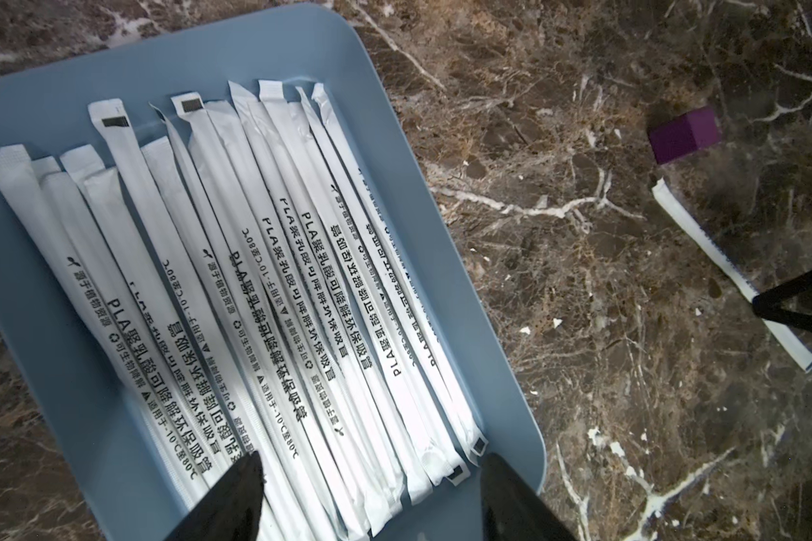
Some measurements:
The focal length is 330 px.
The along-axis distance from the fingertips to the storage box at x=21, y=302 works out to 5.3 cm.
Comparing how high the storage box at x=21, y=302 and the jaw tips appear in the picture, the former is higher.
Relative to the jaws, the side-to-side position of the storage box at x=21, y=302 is 13.9 cm to the left.
